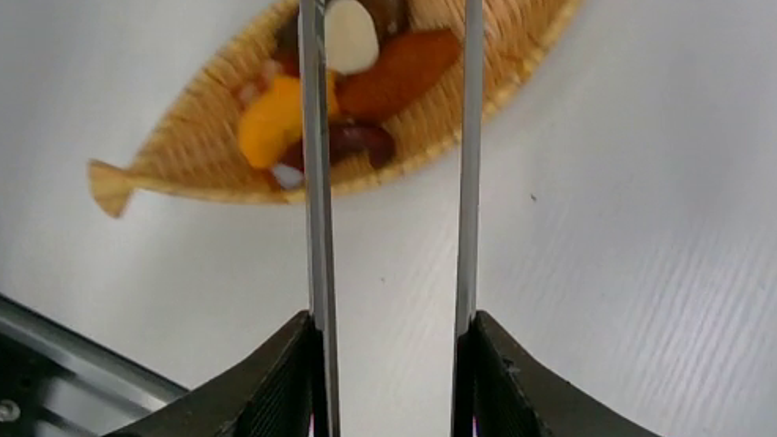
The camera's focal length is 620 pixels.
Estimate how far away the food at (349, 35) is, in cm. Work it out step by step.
Physical span ≈ 2.5 cm
Edge pixels: (325, 35), (377, 35)
Span in pixels = 377 − 325 = 52 px
Distance from the camera = focal length × physical span ÷ span in pixels = 620 × 2.5 ÷ 52 = 29.8 cm
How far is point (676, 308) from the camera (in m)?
0.306
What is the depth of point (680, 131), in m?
0.304
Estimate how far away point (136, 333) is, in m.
0.369
